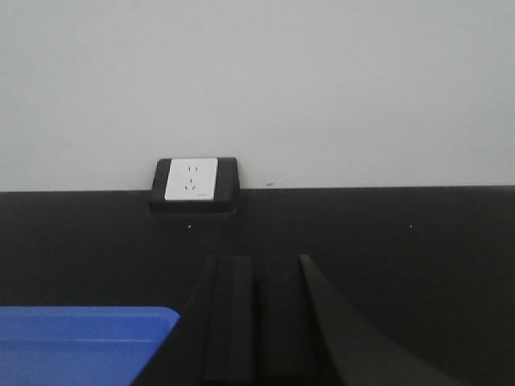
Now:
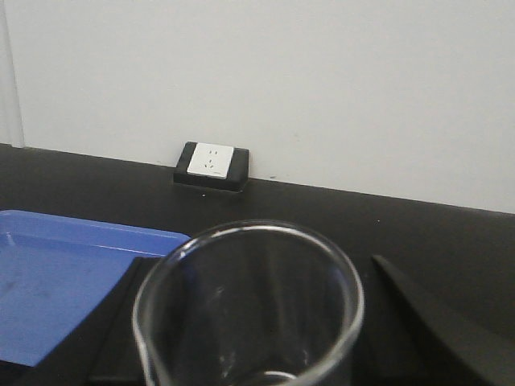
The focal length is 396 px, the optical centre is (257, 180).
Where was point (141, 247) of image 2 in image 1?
[115, 335]
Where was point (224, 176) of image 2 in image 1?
[211, 197]
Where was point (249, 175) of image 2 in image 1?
[241, 187]
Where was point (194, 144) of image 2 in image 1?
[168, 161]
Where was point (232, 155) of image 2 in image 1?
[216, 169]
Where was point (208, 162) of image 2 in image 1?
[189, 182]
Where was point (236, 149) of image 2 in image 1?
[220, 159]
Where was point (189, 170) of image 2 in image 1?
[167, 197]
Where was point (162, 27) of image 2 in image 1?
[99, 21]
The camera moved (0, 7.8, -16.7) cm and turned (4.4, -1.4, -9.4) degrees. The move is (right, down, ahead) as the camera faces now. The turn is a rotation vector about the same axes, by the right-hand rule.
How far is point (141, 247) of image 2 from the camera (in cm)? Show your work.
Match in image 1: (115, 335)
Lens distortion: small
Without the rotation = (115, 335) rotated by (-4.4, 1.4, 9.4) degrees = (95, 344)
Disparity in y = 344 - 247 = 97 px
Pixels from centre = 344 - 180 = 164 px
Depth = (focal length · move down - pixels from centre · move ahead) / disparity = (396 · 7.8 - 164 · (-16.7)) / 97 = (3088.8 - (-2738.8)) / 97 = 5827.6 / 97 = 60.1 cm
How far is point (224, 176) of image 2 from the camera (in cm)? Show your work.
Match in image 1: (211, 197)
Lens distortion: small
Without the rotation = (211, 197) rotated by (-4.4, 1.4, 9.4) degrees = (216, 220)
Disparity in y = 220 - 176 = 44 px
Pixels from centre = 220 - 180 = 40 px
Depth = (focal length · move down - pixels from centre · move ahead) / disparity = (396 · 7.8 - 40 · (-16.7)) / 44 = (3088.8 - (-668)) / 44 = 3756.8 / 44 = 85.4 cm
